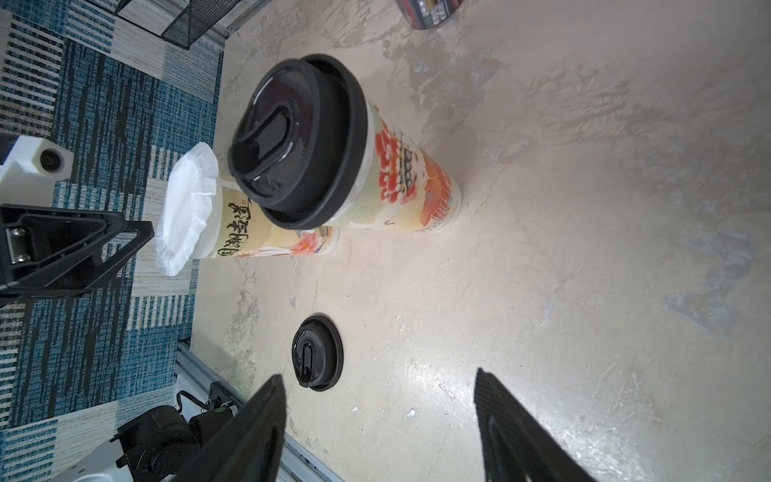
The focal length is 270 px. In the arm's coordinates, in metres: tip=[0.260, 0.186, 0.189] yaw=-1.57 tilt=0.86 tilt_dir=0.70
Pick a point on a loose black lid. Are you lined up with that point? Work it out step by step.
Loose black lid: pixel (318, 352)
Where the gripper would land, going straight down: (505, 329)
Offset right in the image ≈ -0.222 m
Offset up in the image ≈ -0.045 m
Image right, in the arm's axes = (cos(yaw), sin(yaw)) = (cos(-1.57), sin(-1.57)) = (0.001, -1.000)
Image up, in the arm's axes = (-sin(yaw), cos(yaw)) = (1.000, 0.001)
Move = offset right × image right + offset up × image up = -0.222 × (0.001, -1.000) + (-0.045) × (1.000, 0.001) = (-0.045, 0.222) m
Target = tip + move = (0.260, 0.186) + (-0.045, 0.222) = (0.215, 0.408) m
Length of the move = √((-0.045)² + 0.222²) = 0.227 m
Lined up (within 0.02 m)? 0.227 ≥ 0.02, so no
